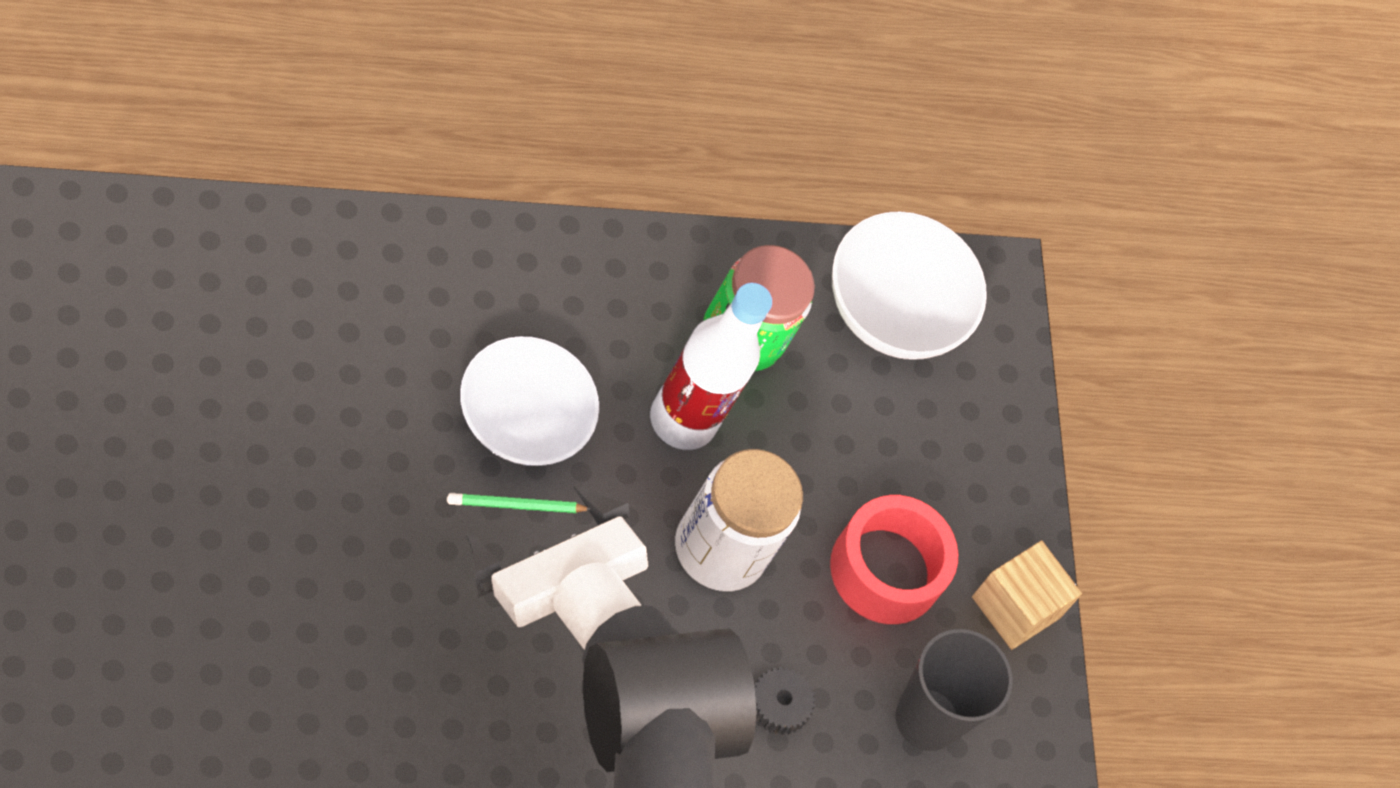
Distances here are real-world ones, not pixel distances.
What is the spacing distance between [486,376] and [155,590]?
0.35 meters

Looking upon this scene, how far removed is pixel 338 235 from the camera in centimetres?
335.5

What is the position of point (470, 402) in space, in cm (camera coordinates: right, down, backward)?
(-19.5, 0.7, -329.8)

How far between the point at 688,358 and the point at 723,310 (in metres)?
0.11

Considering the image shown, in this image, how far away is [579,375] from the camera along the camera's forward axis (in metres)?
3.33

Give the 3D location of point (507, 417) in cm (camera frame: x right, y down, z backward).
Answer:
(-16.4, 2.0, -331.7)

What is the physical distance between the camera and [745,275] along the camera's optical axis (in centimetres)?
331.8

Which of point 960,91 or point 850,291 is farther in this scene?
point 960,91

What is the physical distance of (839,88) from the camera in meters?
4.31

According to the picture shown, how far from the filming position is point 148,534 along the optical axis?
10.472ft

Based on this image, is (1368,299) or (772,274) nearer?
(772,274)

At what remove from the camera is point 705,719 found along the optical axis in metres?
2.96

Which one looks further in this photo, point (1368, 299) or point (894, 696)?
point (1368, 299)

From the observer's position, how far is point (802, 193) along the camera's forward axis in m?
4.24

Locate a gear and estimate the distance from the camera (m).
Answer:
(790, 693), 3.259 m

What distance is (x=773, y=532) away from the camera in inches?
125.99

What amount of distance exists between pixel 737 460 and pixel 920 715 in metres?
0.26

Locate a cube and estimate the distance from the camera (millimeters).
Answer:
[1026,595], 3310 millimeters

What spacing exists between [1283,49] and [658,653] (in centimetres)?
178.4
